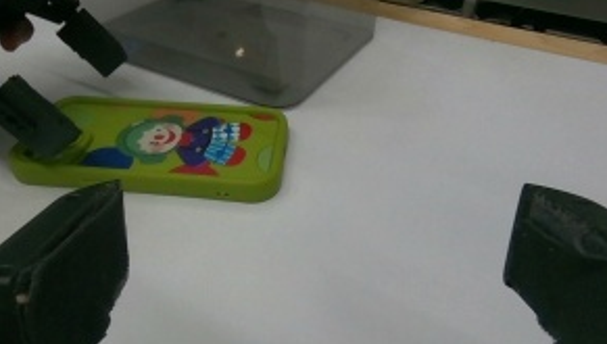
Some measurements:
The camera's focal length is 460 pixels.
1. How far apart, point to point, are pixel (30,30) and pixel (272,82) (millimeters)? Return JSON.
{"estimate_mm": 152}
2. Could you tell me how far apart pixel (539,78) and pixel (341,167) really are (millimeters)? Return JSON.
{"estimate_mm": 194}
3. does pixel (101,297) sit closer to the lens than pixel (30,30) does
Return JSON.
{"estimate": true}
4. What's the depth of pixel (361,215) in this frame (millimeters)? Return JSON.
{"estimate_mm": 233}
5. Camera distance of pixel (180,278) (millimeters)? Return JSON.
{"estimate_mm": 198}
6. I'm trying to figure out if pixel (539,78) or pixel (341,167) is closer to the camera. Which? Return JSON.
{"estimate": "pixel (341,167)"}
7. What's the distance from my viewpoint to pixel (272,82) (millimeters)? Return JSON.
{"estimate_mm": 294}
